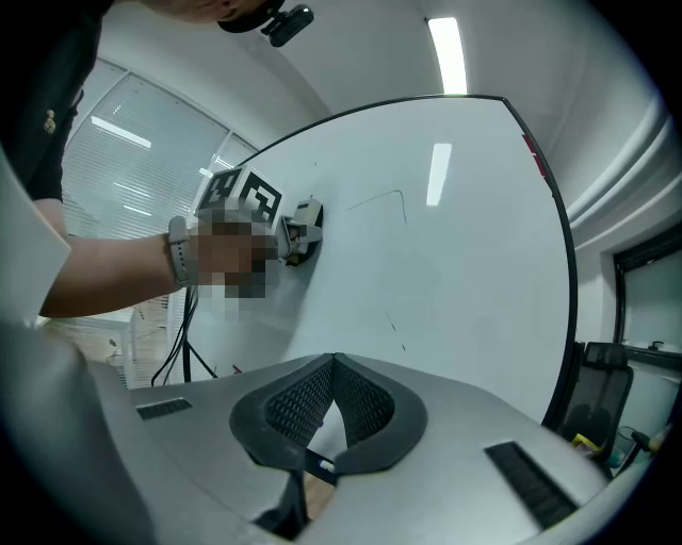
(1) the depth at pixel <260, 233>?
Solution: 18.4 centimetres
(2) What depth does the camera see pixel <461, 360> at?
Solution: 17.7 centimetres
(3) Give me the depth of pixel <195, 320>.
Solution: 55.1 centimetres
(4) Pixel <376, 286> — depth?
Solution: 25.0 centimetres
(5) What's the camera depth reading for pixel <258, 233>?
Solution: 18.2 centimetres
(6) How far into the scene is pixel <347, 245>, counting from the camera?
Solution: 28.3 centimetres
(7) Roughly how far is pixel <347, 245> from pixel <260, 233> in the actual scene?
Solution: 15.0 centimetres
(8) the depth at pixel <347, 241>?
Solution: 28.5 centimetres
